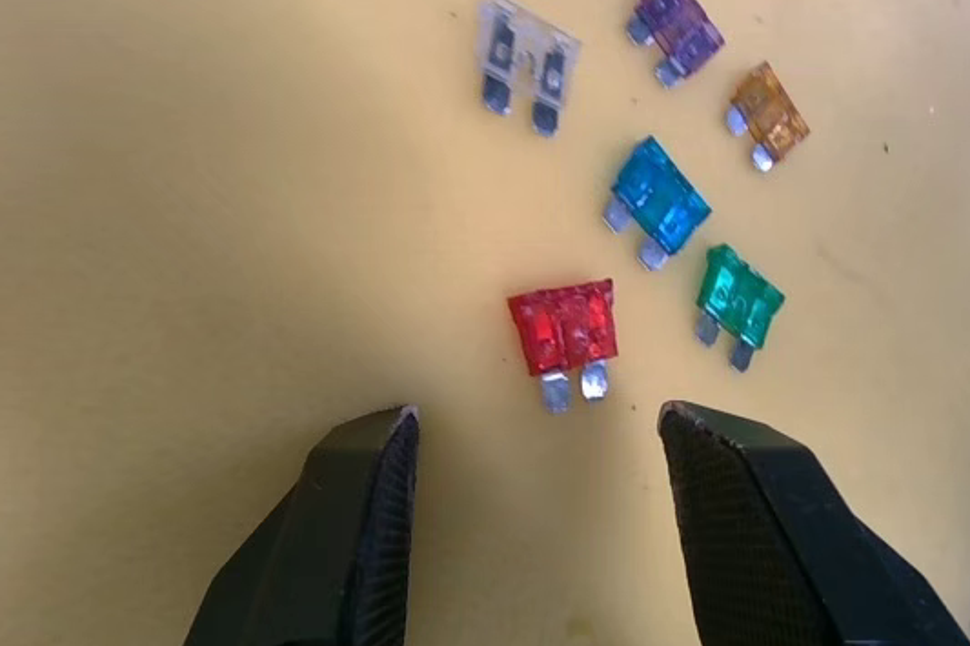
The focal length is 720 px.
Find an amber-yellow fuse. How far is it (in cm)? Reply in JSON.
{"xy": [765, 110], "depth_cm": 15.0}
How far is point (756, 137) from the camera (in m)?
0.150
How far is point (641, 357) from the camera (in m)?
0.124
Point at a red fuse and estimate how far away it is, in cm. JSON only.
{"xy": [563, 332], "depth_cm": 11.1}
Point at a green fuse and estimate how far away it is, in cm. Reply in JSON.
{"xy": [739, 297], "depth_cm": 13.5}
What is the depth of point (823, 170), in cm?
16.5
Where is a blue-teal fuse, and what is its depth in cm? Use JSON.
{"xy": [659, 197], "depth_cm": 12.7}
